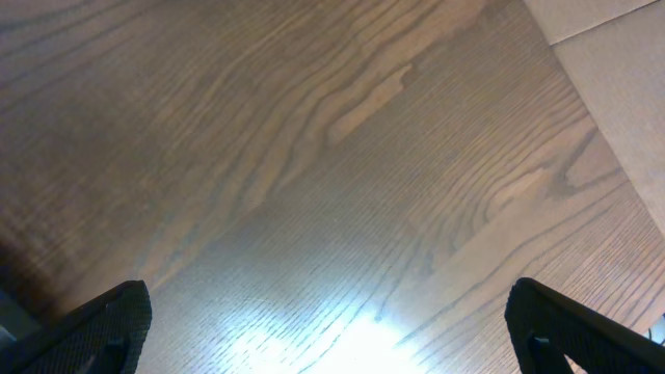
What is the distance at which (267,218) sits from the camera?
0.34m

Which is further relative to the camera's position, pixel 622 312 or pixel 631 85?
pixel 622 312

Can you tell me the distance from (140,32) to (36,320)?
27.7 cm

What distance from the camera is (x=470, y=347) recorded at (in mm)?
389

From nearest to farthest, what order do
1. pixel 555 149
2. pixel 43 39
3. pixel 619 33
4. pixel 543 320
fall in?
pixel 543 320 → pixel 43 39 → pixel 619 33 → pixel 555 149

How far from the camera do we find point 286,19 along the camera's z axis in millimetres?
328

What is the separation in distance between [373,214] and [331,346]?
147 mm

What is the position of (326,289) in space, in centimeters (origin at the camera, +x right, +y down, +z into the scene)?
(-0.3, 10.8, 35.2)

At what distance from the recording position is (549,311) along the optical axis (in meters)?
0.07

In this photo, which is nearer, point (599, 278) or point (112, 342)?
point (112, 342)

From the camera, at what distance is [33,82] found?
291mm

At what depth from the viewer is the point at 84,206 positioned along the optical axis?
0.998 ft

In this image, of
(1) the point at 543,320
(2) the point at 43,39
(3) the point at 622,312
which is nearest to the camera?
(1) the point at 543,320

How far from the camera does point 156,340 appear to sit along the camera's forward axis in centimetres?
32.3

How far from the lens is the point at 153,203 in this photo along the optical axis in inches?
12.41

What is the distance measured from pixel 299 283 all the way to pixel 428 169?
183mm

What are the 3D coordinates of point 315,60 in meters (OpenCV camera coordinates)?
(-0.014, -0.125, 0.336)

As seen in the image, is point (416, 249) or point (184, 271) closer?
point (184, 271)

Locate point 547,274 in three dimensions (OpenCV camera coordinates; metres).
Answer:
(0.263, 0.108, 0.404)

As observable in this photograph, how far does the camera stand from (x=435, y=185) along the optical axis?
37.0cm

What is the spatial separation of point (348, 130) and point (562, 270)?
0.32m

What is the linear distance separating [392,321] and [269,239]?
0.535ft

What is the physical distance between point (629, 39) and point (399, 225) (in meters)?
0.28
